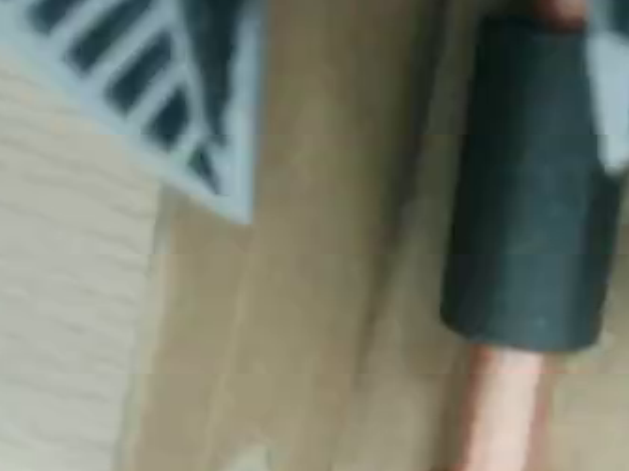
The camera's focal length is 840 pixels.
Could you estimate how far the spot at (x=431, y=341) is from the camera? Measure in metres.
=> 0.159 metres
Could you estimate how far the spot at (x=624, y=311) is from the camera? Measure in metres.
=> 0.150 metres
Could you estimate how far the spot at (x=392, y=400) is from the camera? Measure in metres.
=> 0.160 metres
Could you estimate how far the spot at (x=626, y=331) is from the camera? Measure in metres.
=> 0.150 metres
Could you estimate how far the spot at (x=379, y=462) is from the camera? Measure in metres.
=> 0.160 metres
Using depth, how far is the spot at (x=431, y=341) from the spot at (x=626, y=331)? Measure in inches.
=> 1.4 inches
